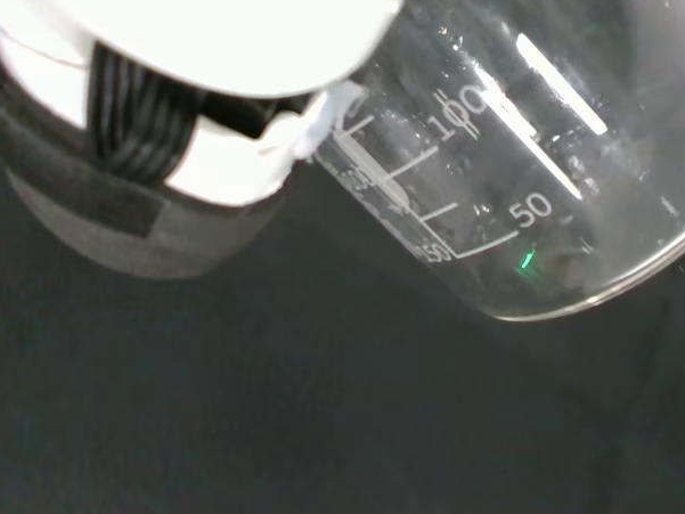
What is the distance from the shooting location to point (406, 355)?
0.891 feet

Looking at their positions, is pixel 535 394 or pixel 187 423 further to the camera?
pixel 535 394

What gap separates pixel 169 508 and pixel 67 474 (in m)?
0.03

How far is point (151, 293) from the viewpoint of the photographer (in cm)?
24.3

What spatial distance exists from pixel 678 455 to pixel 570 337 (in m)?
0.07

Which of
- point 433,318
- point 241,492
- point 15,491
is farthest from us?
point 433,318

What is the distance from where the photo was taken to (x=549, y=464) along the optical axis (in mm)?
285

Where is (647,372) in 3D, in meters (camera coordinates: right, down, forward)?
(0.135, 0.051, 0.309)

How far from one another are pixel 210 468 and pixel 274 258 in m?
0.08

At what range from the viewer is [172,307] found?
0.803 feet

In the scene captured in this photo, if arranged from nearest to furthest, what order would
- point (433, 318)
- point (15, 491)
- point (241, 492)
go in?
point (15, 491)
point (241, 492)
point (433, 318)

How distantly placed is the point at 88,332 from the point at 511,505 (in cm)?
17.3

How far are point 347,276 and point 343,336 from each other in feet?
0.08

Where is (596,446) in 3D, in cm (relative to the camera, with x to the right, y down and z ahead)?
(10.7, 8.0, 29.4)

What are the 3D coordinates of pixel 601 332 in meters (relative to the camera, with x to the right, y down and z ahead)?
(0.113, 0.033, 0.304)

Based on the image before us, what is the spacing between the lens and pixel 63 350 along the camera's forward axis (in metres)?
0.23

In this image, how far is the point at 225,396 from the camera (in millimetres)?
246

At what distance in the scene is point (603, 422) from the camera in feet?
0.97

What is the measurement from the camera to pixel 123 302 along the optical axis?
9.43 inches

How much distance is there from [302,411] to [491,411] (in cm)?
7.9

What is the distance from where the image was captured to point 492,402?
0.922 feet

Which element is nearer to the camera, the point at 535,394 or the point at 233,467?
the point at 233,467

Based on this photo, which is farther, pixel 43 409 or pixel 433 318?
pixel 433 318
